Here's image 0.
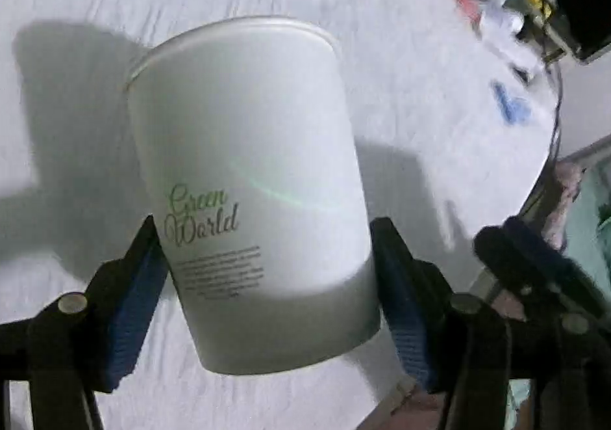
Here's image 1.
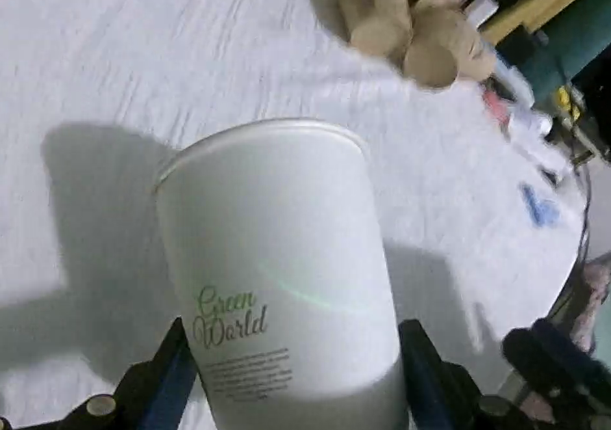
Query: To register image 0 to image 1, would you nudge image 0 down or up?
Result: Down
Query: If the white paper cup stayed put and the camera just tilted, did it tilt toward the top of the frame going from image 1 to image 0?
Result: No
